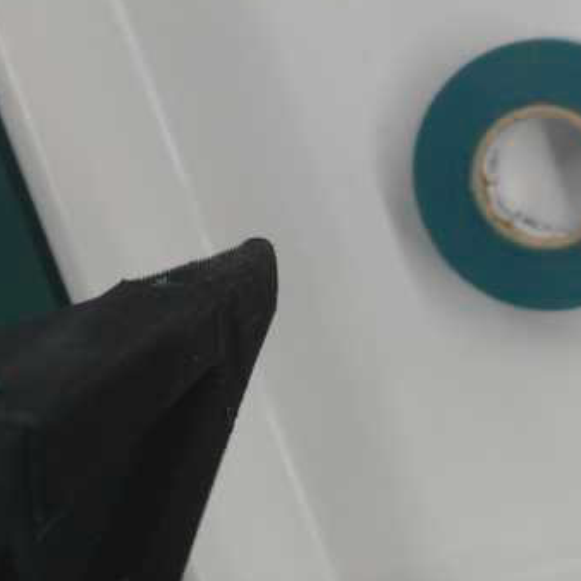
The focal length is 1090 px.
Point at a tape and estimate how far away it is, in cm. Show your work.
Position in the image: (547, 279)
Opposite edges: (548, 38), (548, 310)
Size in the image = 310 - 38 = 272 px
Actual size ≈ 6.9 cm
Depth = focal length · actual size / size in the image = 1090 · 6.9 / 272 = 27.7 cm
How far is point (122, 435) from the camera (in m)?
0.113
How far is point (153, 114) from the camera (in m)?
0.326
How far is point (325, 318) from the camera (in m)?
0.325
